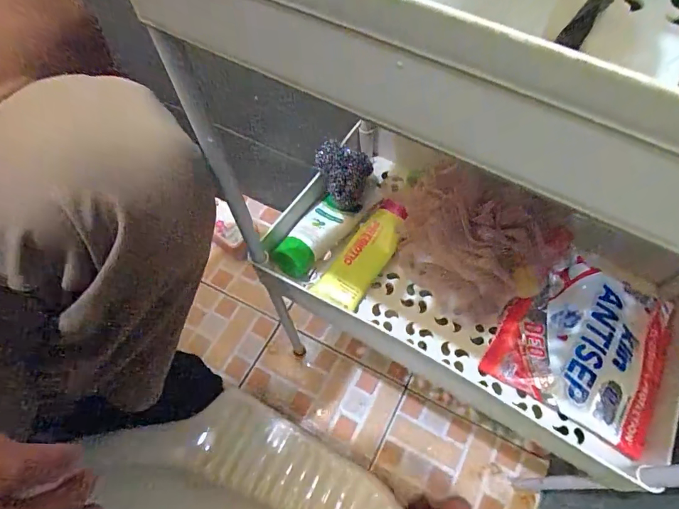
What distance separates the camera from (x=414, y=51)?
0.119m

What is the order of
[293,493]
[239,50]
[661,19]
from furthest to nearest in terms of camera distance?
[293,493] → [661,19] → [239,50]

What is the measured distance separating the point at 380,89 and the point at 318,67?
2.5 centimetres

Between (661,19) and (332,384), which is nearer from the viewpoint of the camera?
(661,19)

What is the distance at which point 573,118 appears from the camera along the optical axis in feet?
0.348

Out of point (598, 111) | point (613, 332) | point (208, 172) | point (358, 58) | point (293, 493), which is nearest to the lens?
point (598, 111)

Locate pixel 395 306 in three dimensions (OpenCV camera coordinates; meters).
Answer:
(0.053, 0.048, 0.397)

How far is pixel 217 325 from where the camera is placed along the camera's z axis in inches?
25.27

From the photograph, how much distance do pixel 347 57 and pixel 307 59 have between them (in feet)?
0.057

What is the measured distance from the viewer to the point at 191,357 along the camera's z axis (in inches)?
24.03

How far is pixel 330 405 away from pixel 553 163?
520 mm

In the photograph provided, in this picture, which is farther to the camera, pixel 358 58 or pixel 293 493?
pixel 293 493

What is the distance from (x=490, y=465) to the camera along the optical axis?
1.745 feet

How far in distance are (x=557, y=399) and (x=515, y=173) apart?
0.892ft

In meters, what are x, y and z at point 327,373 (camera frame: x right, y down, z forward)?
(-0.016, 0.166, 0.599)

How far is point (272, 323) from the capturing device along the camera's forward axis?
64.2 cm

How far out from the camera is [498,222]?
0.337 metres

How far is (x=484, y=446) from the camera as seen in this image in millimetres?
543

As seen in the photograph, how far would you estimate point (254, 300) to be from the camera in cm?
66.4

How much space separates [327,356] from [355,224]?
0.858 feet

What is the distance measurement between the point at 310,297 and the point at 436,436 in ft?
1.037

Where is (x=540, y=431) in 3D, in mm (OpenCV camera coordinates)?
(149, 130, 307)

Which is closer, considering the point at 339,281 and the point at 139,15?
the point at 139,15
